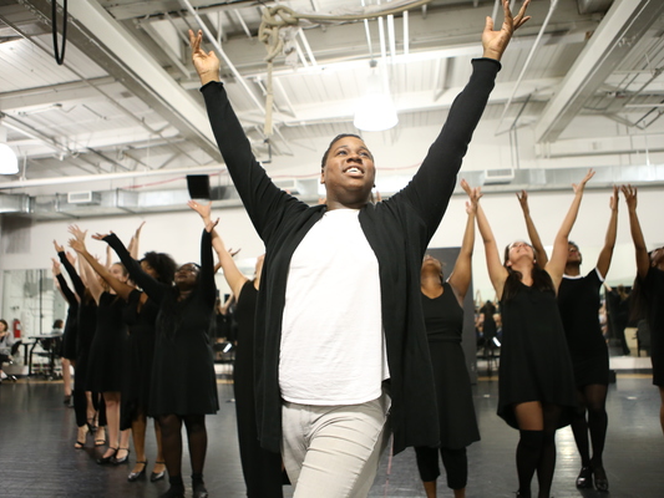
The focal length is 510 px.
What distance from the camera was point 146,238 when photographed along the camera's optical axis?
10162 millimetres

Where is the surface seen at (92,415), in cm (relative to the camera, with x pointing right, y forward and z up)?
(-229, 498, -160)

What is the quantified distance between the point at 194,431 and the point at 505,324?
1.83 meters

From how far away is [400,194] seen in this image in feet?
4.35

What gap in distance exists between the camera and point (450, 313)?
2.59 meters

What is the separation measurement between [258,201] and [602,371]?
2474 millimetres

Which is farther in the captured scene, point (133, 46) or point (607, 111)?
point (607, 111)

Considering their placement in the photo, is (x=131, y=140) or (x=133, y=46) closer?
(x=133, y=46)

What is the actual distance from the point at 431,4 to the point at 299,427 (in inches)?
214

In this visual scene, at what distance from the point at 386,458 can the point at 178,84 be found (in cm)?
509

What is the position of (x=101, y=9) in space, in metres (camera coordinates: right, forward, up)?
(-2.04, 4.60, 2.12)

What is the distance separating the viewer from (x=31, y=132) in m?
7.94

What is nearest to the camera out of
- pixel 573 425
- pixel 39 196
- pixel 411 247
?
pixel 411 247

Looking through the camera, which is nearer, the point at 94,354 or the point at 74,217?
the point at 94,354

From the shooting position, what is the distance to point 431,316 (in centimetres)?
259

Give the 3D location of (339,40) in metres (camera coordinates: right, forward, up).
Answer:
(0.09, 5.85, 2.37)

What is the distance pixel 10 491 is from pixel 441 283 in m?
2.88

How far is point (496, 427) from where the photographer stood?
483 centimetres

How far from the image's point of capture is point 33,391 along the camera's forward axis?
325 inches

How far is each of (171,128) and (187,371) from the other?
6432mm

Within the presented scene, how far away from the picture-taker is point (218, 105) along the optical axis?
4.60ft

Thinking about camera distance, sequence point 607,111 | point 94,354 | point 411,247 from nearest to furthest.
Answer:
1. point 411,247
2. point 94,354
3. point 607,111

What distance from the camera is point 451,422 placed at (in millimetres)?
2441
